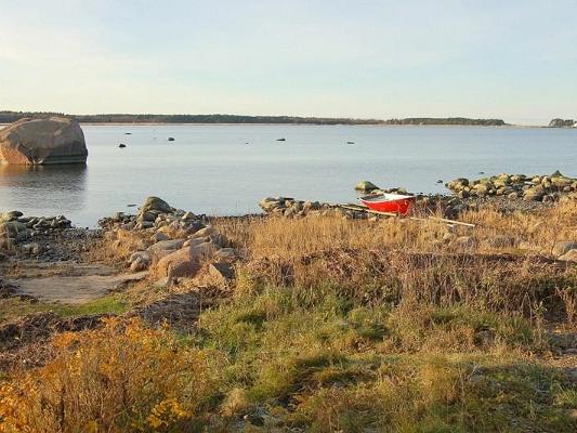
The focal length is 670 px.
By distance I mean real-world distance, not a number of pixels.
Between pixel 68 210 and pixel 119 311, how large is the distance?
23.9 m

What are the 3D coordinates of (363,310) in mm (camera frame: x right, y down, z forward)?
(930, 1165, 8265)

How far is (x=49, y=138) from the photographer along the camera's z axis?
5831 centimetres

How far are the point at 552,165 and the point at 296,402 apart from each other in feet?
202

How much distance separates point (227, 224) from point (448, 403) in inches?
668

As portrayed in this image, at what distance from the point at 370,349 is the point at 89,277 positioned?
9652mm

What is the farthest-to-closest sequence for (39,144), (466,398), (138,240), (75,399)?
1. (39,144)
2. (138,240)
3. (466,398)
4. (75,399)

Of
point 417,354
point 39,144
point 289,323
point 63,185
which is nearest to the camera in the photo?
point 417,354

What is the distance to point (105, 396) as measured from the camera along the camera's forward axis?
4.42 meters

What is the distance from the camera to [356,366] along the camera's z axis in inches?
248

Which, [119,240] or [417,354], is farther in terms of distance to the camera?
[119,240]

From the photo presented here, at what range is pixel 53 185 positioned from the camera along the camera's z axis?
44.1 meters

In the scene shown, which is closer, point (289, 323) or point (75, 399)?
point (75, 399)

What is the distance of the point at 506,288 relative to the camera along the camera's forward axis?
8.57m

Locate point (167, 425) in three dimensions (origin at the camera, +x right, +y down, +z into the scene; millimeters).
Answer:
(-826, 1428, 4551)

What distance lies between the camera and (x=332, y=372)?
20.1 ft

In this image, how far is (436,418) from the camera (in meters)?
4.98

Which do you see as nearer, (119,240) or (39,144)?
(119,240)

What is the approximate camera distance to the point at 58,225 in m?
26.7

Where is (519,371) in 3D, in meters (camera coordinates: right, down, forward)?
(2.02, 1.36, 5.78)

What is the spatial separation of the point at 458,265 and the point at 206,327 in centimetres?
370

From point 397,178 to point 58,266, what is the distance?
114 feet

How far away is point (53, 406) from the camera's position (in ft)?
13.9
